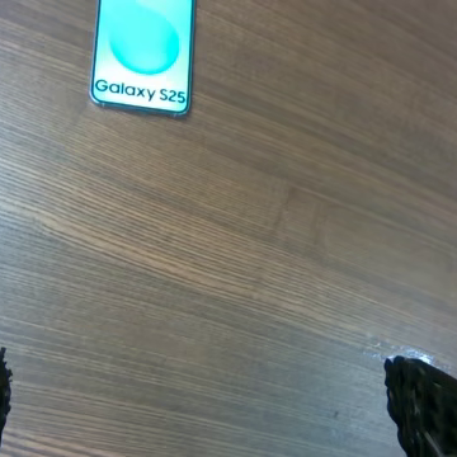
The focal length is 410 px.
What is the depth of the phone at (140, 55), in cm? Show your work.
Physical size: about 6.9 cm
Opposite edges: (94, 53), (191, 58)
Size in pixels = sqrt((191 - 94)^2 + (58 - 53)^2) = 97 px
Depth = focal length * physical size / size in pixels = 410 * 6.9 / 97 = 29.2 cm
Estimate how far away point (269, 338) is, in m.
0.31
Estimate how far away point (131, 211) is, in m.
0.29
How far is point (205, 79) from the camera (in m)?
0.31
